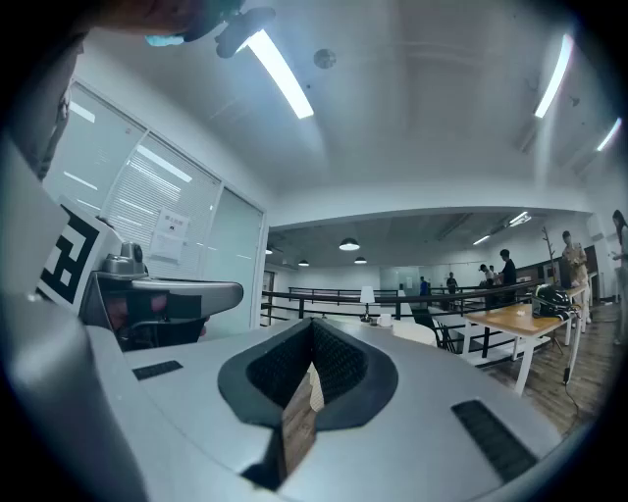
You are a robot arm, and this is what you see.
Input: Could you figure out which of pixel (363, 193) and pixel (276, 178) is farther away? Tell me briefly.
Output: Looks like pixel (276, 178).
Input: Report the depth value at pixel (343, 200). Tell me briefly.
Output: 7.2 ft from the camera.
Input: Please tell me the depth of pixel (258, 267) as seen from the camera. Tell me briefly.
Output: 7.4 ft, roughly.
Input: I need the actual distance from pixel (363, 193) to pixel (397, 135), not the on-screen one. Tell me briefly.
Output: Roughly 4.5 ft.
